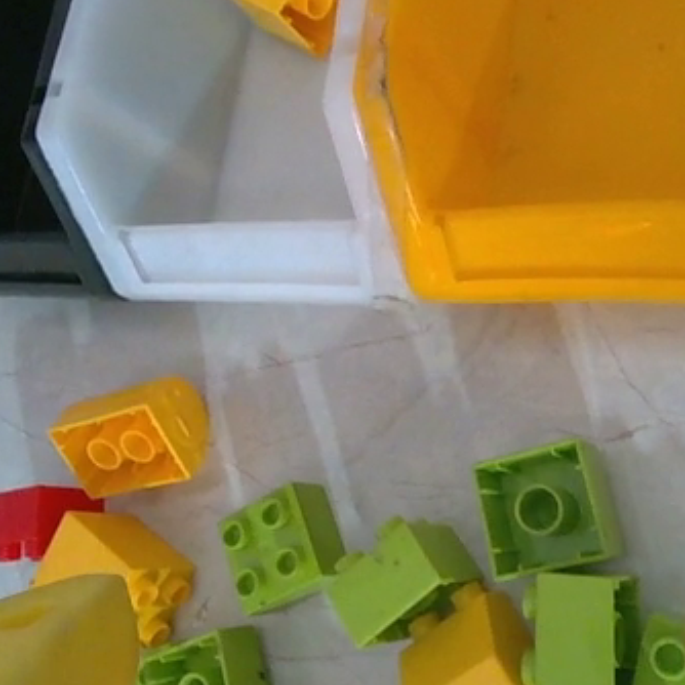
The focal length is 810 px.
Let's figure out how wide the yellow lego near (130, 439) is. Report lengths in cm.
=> 3.5cm
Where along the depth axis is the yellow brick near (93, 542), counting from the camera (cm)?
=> 26.8cm
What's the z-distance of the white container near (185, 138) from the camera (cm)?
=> 30.7cm
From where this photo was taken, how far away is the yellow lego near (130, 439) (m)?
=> 0.282m
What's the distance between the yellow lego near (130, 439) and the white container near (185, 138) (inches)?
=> 4.5in
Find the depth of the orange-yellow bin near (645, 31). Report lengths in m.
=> 0.254m
